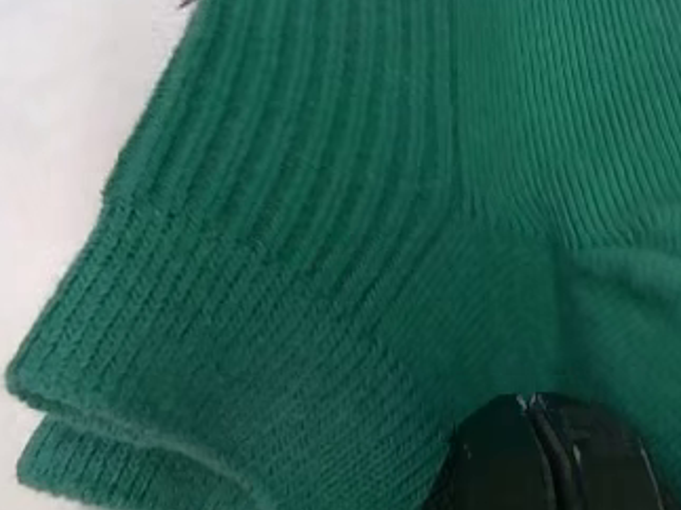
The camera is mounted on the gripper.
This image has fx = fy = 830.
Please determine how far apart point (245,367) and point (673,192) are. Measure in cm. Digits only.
5.4

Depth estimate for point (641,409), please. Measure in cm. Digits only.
8.3

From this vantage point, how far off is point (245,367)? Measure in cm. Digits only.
8.6

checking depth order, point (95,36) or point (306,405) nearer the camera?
point (306,405)

